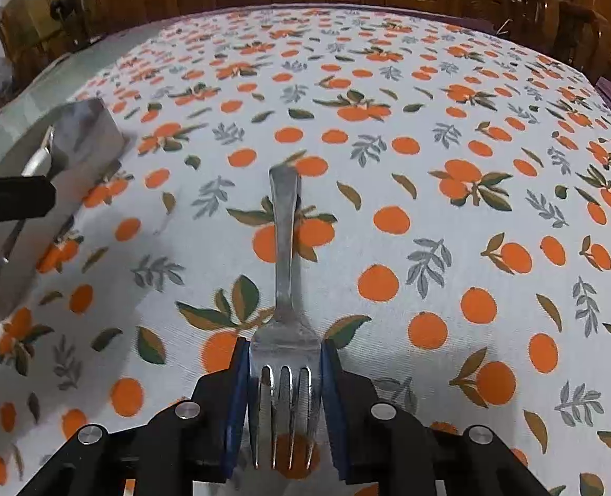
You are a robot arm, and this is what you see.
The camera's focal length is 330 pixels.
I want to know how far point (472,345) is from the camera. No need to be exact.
14 centimeters

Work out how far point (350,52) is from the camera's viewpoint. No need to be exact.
34 centimeters

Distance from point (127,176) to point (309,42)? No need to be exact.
30 centimeters

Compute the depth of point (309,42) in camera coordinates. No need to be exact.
37 centimeters

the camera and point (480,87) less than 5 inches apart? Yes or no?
no

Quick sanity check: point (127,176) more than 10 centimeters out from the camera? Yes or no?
yes

